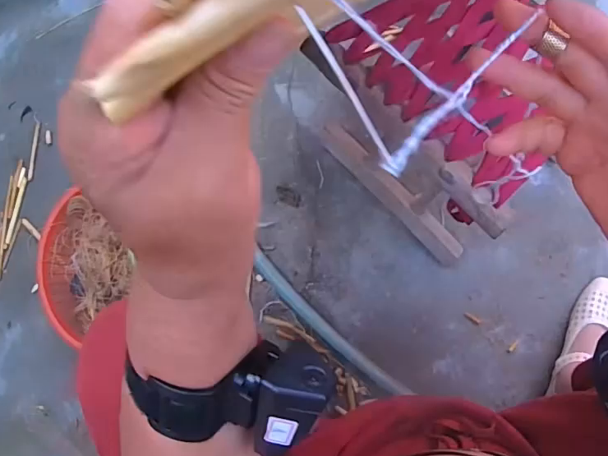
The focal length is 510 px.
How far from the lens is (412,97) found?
0.480 metres

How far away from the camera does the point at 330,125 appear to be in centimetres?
78.2

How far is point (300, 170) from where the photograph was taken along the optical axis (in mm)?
785

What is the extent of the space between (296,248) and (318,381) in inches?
21.62

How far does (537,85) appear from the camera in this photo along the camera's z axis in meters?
0.213

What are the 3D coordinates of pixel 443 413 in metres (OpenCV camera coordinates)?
(0.124, 0.170, 0.428)

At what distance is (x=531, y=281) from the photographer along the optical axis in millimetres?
713

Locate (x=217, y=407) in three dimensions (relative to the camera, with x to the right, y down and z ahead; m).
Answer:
(-0.043, 0.083, 0.226)

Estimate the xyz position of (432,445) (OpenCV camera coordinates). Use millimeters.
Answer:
(110, 193, 410)

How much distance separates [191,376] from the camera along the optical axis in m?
0.209

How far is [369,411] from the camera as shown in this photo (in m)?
0.424

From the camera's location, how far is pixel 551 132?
229mm

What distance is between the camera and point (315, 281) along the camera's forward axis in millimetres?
752
